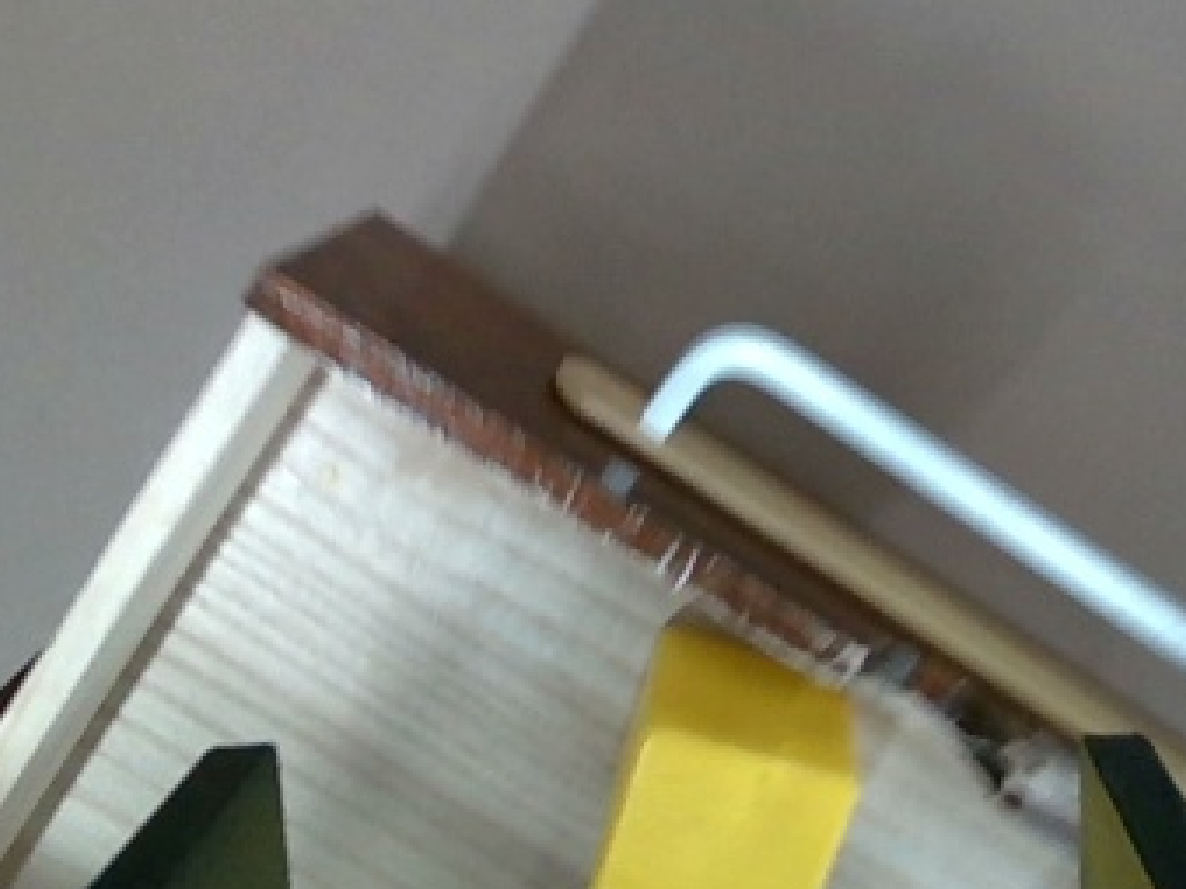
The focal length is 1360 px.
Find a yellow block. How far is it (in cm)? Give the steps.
Pixel: (736, 792)
Edges: (624, 763), (843, 826)
Apparent size = sqrt((843 - 624)**2 + (826 - 763)**2) = 228 px
Actual size ~ 5.0 cm
Depth = focal length * actual size / apparent size = 1360 * 5.0 / 228 = 29.8 cm
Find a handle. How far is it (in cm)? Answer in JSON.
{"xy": [750, 355], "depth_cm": 29.4}
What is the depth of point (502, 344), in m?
0.305
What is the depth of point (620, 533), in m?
0.263
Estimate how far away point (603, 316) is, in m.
0.438
